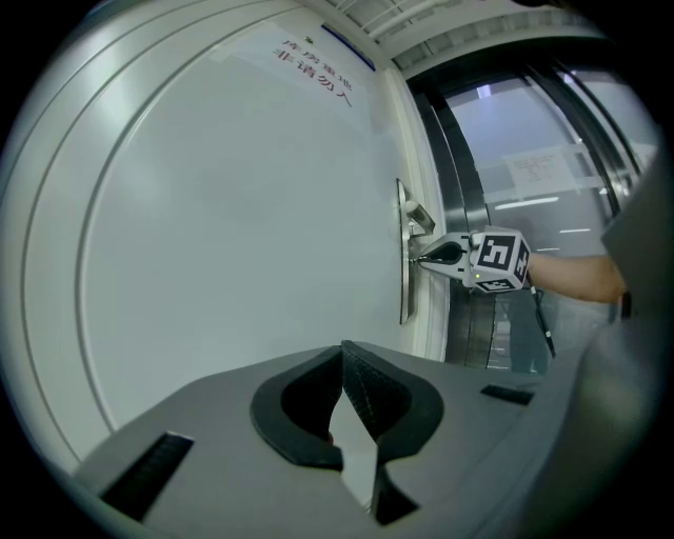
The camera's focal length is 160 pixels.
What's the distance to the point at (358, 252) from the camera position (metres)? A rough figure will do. It's 0.23 metres away.
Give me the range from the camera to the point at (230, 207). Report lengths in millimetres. Maybe 117 millimetres.
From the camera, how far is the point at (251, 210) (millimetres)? Somewhere near 129 millimetres.
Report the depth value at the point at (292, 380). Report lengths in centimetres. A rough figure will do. It's 6 centimetres away.
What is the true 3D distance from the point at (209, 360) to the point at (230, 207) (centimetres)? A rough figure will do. Approximately 13 centimetres.
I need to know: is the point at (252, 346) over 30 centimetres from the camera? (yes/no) No.
